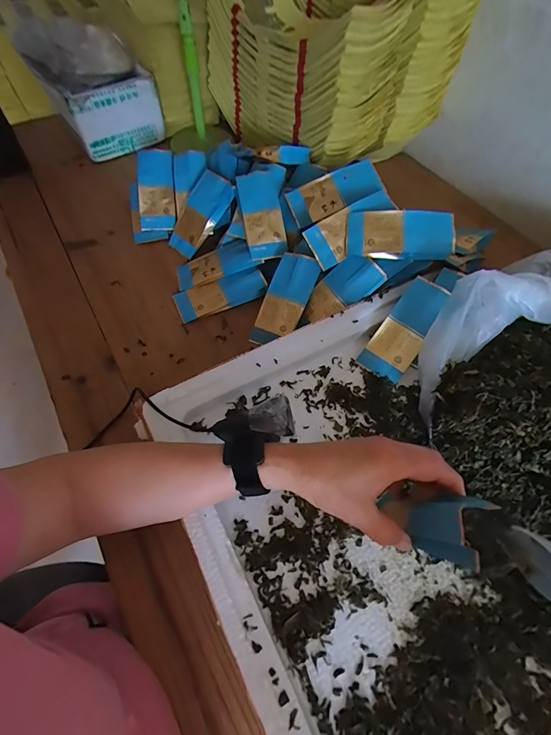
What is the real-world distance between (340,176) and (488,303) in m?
0.273

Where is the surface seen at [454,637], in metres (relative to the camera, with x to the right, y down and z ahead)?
(0.153, 0.232, 0.306)

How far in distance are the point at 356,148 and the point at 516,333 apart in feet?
1.285

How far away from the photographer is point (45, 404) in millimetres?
1138

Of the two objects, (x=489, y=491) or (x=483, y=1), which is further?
(x=483, y=1)

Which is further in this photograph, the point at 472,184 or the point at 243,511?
the point at 472,184

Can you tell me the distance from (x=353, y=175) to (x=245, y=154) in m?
0.174

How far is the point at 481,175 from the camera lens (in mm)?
619

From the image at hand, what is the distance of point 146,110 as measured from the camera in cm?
71.8

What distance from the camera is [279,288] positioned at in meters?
0.478

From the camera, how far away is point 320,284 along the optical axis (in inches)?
18.52

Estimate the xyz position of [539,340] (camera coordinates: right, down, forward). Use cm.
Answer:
(29.1, -2.9, 39.1)

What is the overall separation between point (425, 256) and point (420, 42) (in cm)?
31.5

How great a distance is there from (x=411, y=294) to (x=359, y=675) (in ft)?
1.256

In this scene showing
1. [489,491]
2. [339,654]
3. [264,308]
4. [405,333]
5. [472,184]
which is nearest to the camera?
[339,654]

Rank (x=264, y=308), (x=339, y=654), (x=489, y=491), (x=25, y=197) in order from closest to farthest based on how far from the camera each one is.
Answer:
(x=339, y=654), (x=489, y=491), (x=264, y=308), (x=25, y=197)

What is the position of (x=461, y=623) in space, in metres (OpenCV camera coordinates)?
(0.162, 0.223, 0.309)

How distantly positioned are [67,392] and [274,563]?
1.059 ft

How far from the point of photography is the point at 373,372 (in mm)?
435

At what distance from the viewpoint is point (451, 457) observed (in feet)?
1.159

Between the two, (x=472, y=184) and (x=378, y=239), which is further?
(x=472, y=184)

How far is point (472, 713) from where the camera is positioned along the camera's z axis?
0.279m

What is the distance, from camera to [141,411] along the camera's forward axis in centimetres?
37.8
